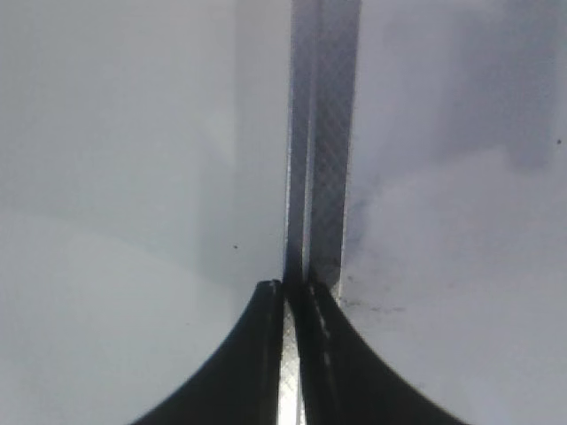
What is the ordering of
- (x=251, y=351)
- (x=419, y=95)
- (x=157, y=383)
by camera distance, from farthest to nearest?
(x=157, y=383) → (x=419, y=95) → (x=251, y=351)

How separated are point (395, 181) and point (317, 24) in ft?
0.157

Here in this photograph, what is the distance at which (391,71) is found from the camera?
118 mm

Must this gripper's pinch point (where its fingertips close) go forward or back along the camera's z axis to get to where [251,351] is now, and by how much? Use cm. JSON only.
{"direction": "back", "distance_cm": 3.8}

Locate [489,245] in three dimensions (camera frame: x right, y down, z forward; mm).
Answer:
(59, 14, 127)

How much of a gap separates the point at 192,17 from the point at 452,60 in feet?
0.231

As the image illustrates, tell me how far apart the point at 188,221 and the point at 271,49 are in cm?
5.5

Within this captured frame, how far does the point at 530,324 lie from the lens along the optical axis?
131 millimetres

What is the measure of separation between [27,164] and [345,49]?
0.318 feet

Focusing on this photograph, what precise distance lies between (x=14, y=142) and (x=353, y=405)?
0.118 m

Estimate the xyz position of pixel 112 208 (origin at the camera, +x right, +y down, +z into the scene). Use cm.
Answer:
(-5.1, 0.3, 13.0)

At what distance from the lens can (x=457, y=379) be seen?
5.36 inches

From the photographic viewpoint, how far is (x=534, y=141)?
0.121 metres

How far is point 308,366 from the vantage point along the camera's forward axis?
0.299 ft

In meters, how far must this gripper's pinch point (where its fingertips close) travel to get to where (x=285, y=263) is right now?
0.014

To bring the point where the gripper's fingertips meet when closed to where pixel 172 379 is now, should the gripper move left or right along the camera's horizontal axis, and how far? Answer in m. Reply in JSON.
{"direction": "left", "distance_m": 0.038}

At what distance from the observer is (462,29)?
0.379ft

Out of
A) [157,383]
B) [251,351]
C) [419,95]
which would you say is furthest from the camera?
[157,383]

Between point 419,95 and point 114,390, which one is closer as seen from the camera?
point 419,95

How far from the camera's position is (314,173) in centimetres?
11.9

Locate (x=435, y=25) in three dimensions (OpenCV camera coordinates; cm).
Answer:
(4.0, -4.6, 11.6)

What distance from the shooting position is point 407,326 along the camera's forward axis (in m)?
0.133

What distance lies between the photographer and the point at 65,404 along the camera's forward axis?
0.145 meters

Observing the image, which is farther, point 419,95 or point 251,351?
point 419,95

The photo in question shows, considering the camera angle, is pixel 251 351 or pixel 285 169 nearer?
pixel 251 351

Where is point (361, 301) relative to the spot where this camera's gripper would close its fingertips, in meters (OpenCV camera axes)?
(0.021, -0.001, 0.010)

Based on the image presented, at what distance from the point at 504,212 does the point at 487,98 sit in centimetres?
3.2
